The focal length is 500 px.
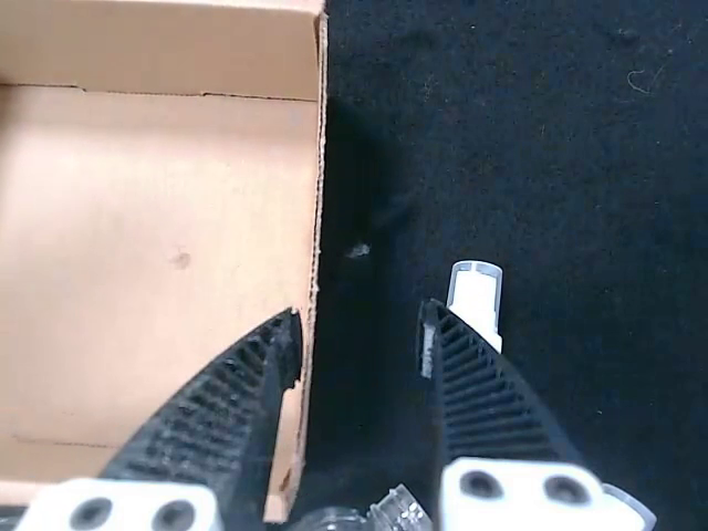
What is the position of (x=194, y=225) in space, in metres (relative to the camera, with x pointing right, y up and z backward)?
(-0.058, 0.013, -0.190)

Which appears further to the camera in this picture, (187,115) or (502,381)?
(187,115)

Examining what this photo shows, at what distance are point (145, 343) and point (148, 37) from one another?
0.106 m

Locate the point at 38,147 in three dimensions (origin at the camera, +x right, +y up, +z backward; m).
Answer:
(-0.121, 0.044, -0.197)

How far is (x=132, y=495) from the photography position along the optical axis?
0.250 ft

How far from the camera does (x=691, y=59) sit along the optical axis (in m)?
0.208

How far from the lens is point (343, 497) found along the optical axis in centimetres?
16.8

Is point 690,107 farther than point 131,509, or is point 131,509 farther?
point 690,107

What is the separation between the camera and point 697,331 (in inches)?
7.13

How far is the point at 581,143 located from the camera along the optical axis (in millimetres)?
199

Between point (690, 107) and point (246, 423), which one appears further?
point (690, 107)

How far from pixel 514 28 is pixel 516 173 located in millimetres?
66

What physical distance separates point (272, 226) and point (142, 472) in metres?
0.116

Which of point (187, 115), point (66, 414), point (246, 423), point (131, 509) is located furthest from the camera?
point (187, 115)

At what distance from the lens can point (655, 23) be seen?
212 millimetres

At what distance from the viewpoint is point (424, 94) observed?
0.204m

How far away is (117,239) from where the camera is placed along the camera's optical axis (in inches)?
7.42

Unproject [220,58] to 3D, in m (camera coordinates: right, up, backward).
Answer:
(-0.045, 0.072, -0.180)

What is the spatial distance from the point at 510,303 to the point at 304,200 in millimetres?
86

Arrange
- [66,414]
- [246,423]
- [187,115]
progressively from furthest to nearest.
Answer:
[187,115], [66,414], [246,423]

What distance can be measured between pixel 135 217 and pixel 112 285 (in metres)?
0.027

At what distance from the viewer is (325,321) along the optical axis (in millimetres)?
182

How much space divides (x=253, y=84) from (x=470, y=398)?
0.483ft
